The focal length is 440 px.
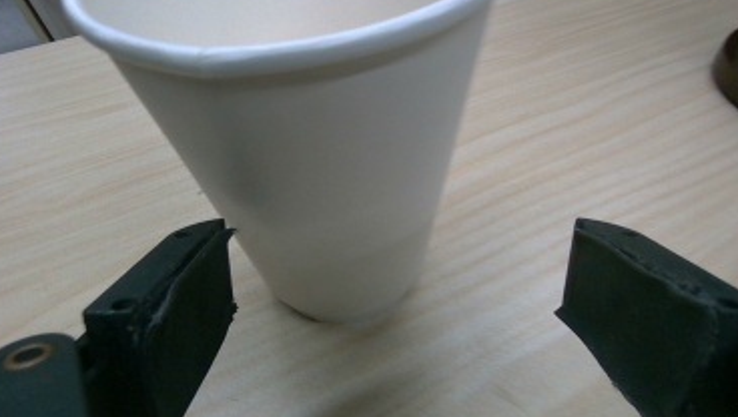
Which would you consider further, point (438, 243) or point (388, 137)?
point (438, 243)

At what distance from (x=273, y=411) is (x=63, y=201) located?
13.5 cm

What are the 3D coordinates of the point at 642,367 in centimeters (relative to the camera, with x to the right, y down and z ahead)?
(4.7, 2.8, 7.5)

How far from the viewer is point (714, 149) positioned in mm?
190

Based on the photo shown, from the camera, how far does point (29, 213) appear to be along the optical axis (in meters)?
0.18

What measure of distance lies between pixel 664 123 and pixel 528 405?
0.16m

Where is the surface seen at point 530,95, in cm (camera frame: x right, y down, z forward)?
(8.2, -5.7, 22.2)

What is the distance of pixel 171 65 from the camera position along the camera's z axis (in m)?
0.06

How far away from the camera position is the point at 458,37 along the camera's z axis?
0.233 feet

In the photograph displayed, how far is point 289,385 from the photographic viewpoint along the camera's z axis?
129mm

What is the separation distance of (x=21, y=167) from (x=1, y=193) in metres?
0.02

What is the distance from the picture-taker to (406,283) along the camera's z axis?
14.0cm

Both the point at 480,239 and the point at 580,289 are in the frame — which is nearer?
the point at 580,289

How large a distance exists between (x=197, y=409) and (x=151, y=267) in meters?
0.07

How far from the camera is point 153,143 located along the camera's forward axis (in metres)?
0.21

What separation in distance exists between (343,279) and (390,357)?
0.03m

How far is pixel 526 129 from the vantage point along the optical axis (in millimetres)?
204

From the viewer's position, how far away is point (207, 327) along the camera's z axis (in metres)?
0.08

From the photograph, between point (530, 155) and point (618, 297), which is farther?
point (530, 155)

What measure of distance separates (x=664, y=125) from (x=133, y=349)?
229mm

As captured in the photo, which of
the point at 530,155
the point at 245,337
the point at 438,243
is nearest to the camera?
the point at 245,337

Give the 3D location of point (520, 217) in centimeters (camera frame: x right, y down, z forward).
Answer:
(5.9, 0.4, 16.9)

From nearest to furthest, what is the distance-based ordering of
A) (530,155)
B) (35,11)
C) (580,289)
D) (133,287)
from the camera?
1. (133,287)
2. (580,289)
3. (530,155)
4. (35,11)
